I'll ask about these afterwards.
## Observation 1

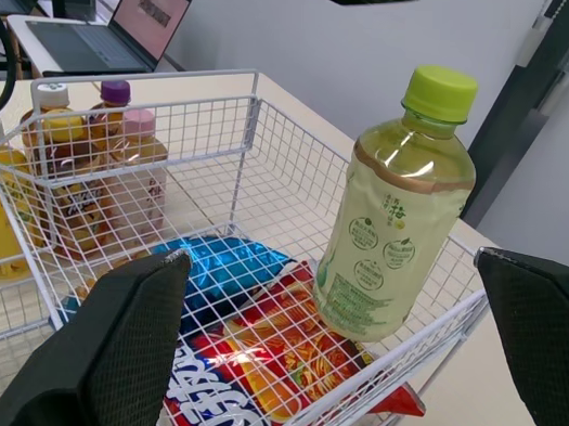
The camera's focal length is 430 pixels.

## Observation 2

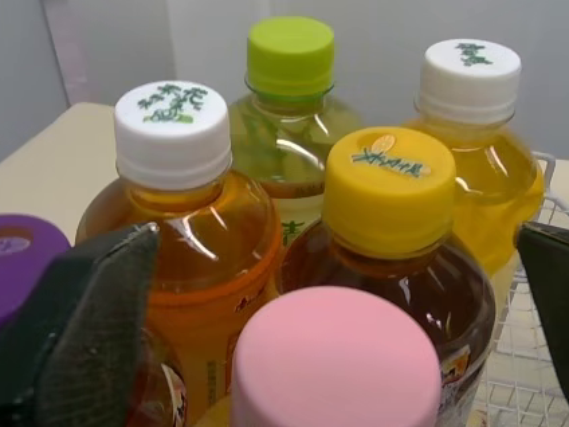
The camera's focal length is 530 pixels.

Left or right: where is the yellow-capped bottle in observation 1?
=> right
